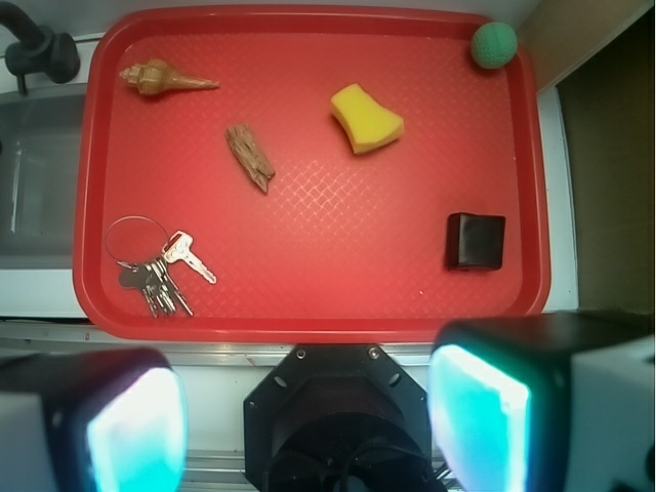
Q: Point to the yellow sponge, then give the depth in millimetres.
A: (x=367, y=118), 275 millimeters
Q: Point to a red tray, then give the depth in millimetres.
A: (x=308, y=296), 293 millimeters
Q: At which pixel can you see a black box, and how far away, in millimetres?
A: (x=476, y=241), 282 millimeters
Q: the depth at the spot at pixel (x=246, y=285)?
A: 293 millimeters
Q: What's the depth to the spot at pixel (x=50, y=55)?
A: 283 millimeters
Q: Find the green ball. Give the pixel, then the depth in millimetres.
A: (x=493, y=43), 289 millimeters
